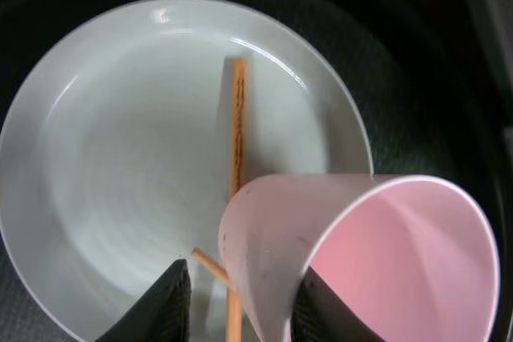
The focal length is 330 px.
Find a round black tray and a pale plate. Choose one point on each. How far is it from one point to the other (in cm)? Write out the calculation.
Round black tray: pixel (433, 133), depth ≈ 18.0 cm
Pale plate: pixel (113, 162), depth ≈ 18.2 cm
Difference across the image ≈ 17.6 cm
Depth difference = 18.2 - 18.0 = 0.2 cm
Distance = sqrt(difference across the image^2 + depth difference^2) = sqrt(17.6^2 + 0.2^2) = 17.6 cm
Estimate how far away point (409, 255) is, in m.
0.124
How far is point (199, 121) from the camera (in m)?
0.180
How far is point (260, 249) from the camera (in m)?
0.102
